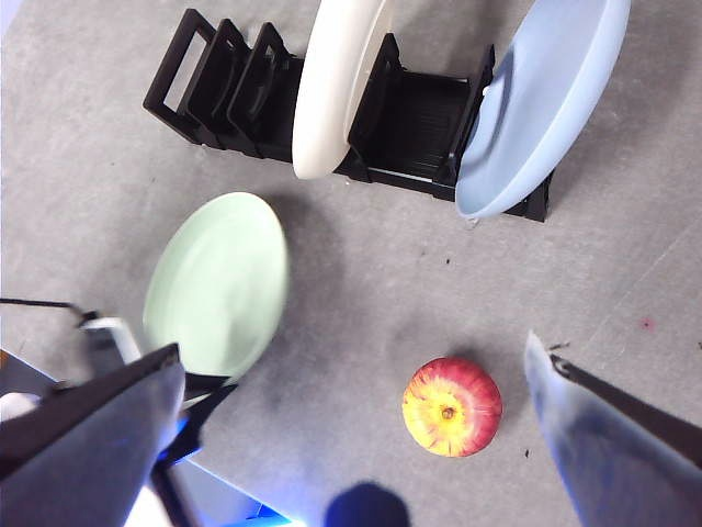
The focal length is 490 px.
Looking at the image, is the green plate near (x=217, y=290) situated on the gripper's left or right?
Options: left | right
left
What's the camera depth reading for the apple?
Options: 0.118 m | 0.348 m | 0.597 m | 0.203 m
0.348 m
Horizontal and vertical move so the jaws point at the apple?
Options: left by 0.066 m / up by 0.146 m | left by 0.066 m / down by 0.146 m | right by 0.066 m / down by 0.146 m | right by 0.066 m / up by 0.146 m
right by 0.066 m / down by 0.146 m
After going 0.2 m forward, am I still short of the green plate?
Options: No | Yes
Yes
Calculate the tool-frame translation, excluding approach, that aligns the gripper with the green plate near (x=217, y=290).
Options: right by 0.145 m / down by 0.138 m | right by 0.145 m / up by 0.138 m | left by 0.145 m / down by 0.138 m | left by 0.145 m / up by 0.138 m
left by 0.145 m / down by 0.138 m
